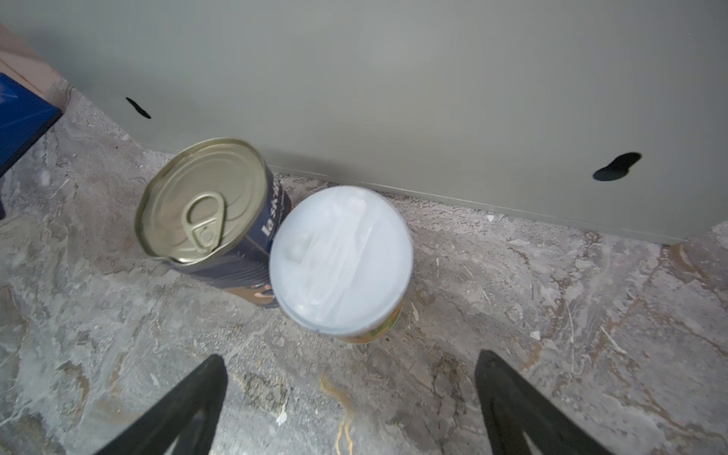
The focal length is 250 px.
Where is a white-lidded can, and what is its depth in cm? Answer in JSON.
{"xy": [340, 260], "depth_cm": 12.5}
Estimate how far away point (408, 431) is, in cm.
16.2
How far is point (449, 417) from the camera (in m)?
0.16
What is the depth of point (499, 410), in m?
0.08
